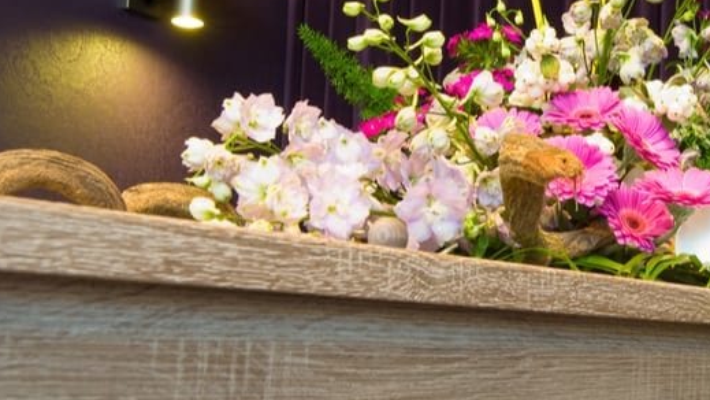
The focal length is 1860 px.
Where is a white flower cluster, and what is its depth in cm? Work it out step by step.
Pixel: (326, 176)
Opposite edges: (182, 154), (474, 199)
Span in the image = sqrt((474 - 182)^2 + (199 - 154)^2) = 295 px
Physical span: about 28.0 cm
Depth = focal length * physical span / span in the image = 1860 * 28.0 / 295 = 176.5 cm
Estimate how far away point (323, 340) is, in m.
1.347
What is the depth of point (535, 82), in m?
2.081
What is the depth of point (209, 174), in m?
1.828
